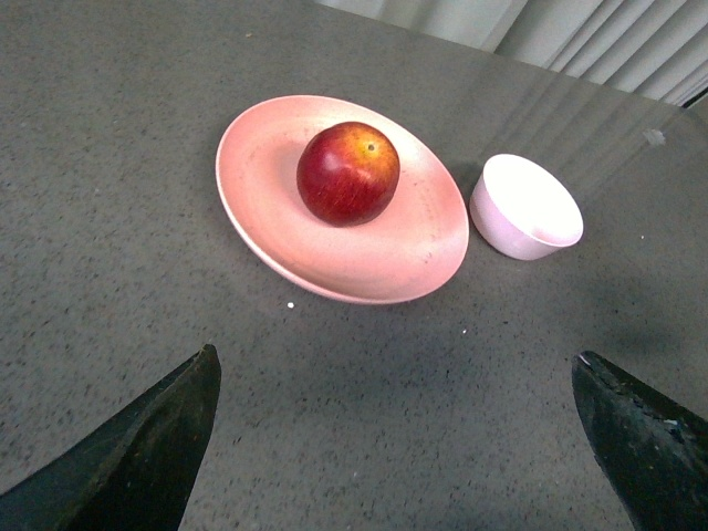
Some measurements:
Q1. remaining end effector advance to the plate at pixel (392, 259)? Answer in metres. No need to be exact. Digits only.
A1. 0.25

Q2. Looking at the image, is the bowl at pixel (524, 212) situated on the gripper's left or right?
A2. right

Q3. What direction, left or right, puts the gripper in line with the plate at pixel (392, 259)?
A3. right

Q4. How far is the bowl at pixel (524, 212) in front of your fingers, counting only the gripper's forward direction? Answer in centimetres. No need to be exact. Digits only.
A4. 37

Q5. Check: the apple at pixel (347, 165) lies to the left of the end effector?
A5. yes

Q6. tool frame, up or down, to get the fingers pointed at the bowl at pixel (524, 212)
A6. down

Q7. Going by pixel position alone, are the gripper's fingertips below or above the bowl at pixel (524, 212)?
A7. below

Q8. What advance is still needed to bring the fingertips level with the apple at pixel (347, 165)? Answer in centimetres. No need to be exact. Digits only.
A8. 24

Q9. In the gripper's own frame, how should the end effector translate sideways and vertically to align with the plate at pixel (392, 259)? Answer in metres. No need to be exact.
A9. 0.02 to the right, then 0.11 down

